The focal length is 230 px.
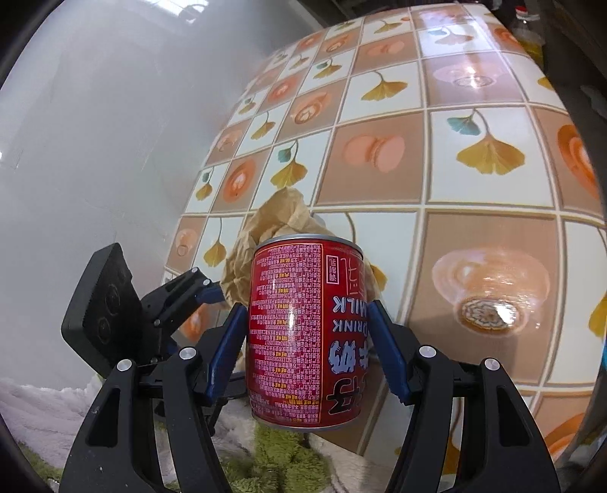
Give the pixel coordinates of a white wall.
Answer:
(95, 133)

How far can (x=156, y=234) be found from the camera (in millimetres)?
398

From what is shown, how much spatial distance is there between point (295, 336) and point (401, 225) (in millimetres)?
101

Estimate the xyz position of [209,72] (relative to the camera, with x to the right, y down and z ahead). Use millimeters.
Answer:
(-262, -468, 440)

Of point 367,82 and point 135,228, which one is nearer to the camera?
point 367,82

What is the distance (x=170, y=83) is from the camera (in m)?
0.370

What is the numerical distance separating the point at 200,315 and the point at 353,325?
23.5cm

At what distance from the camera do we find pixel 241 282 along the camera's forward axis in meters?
0.180

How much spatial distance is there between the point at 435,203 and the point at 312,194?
11.1 cm

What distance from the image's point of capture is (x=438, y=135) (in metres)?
0.145

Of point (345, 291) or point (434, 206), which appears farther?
point (434, 206)

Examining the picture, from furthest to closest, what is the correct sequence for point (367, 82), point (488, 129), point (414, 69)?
point (367, 82) → point (414, 69) → point (488, 129)

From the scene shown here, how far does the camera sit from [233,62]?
489 millimetres

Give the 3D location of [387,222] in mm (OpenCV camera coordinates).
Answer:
(54, -19, 153)

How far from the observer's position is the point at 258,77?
460mm

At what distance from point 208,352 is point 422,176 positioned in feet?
0.542

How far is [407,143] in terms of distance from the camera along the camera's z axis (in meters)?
0.161

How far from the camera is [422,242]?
133 mm

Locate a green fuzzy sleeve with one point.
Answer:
(273, 455)

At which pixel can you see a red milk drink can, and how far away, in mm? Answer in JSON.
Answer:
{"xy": [305, 334], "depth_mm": 91}
